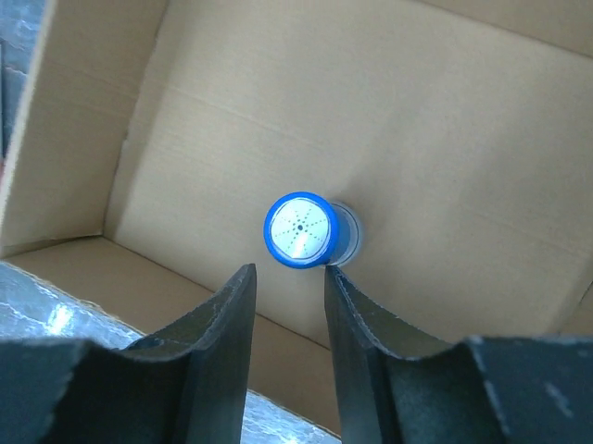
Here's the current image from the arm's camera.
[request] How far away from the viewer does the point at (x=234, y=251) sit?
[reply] Around 203 millimetres.
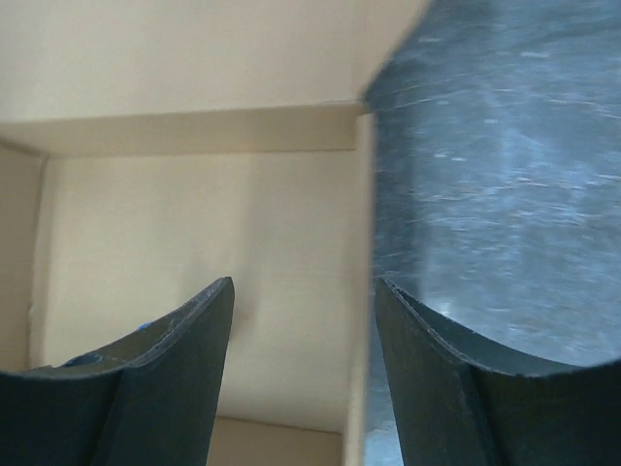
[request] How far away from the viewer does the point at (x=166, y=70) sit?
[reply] Around 211 millimetres.
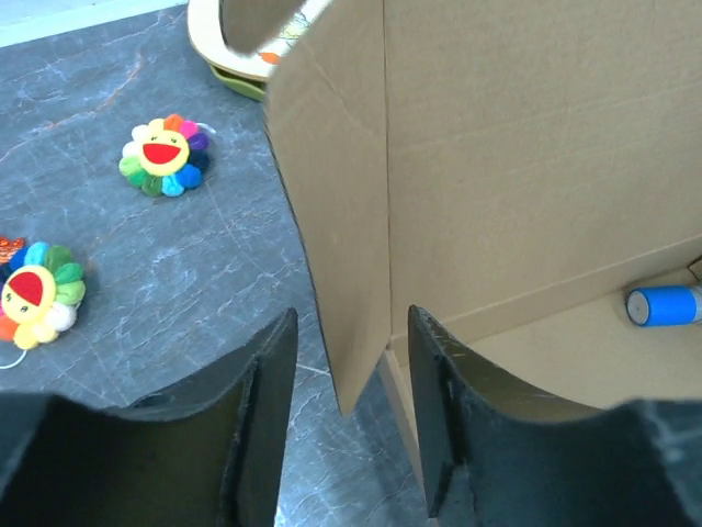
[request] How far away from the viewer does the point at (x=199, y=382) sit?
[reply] Around 84 millimetres.
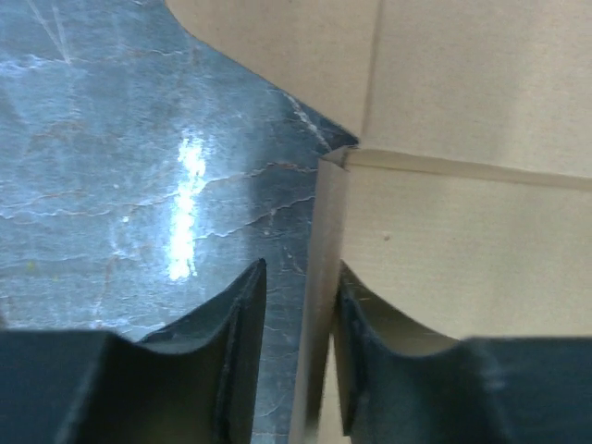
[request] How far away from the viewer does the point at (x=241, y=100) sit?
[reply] Around 149 millimetres.
